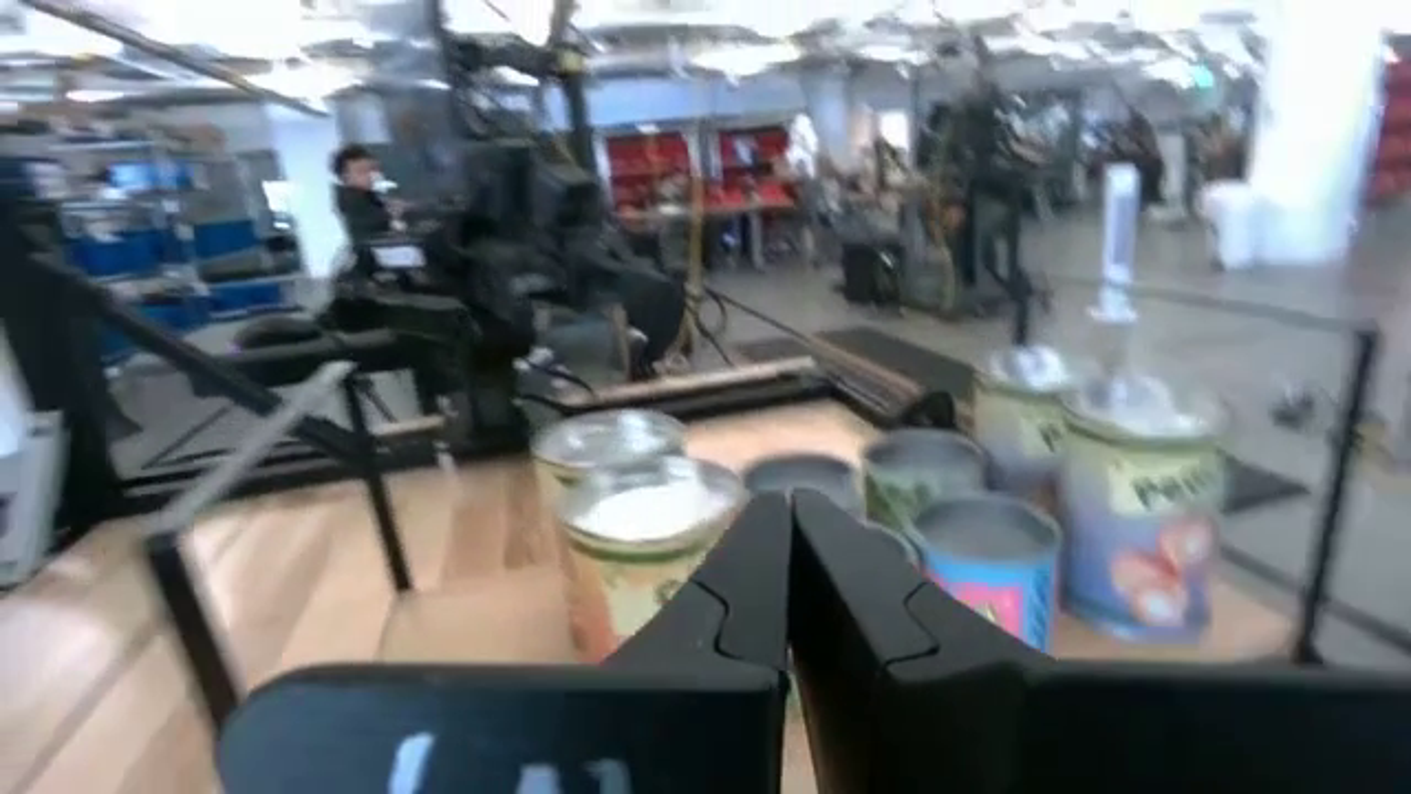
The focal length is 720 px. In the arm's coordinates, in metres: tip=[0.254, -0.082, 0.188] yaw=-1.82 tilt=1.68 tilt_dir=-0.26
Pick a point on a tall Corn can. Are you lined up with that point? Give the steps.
Tall Corn can: at (1026, 373)
Spot straight below the gripper: below the picture
Gap right in the picture ≈ 0.150 m
Gap up in the picture ≈ 0.266 m
Picture right, in the arm's axes = (cos(yaw), sin(yaw)) = (cos(-1.82), sin(-1.82)) = (-0.247, -0.969)
Picture up, in the arm's axes = (-sin(yaw), cos(yaw)) = (0.969, -0.247)
Move = gap right · picture right + gap up · picture up = 0.150 · (-0.247, -0.969) + 0.266 · (0.969, -0.247) = (0.221, -0.211) m
Target = tip + move = (0.254, -0.082) + (0.221, -0.211) = (0.475, -0.293) m
Distance to move = √(0.221² + (-0.211)²) = 0.306 m
Lined up (within 0.02 m)? 0.306 ≥ 0.02, so no
